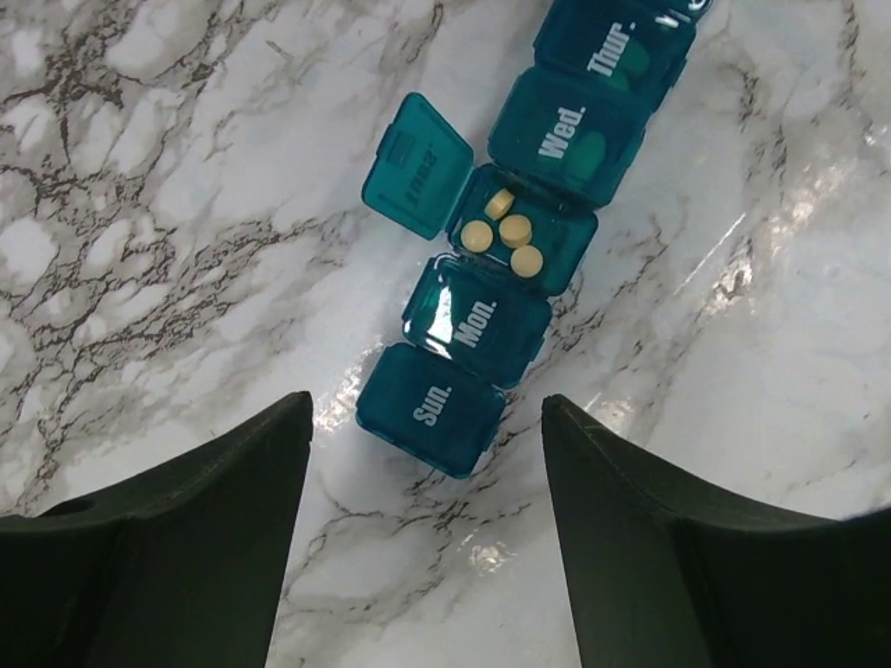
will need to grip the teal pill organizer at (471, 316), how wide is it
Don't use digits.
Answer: Four centimetres
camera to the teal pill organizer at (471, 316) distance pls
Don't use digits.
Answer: Sixteen centimetres
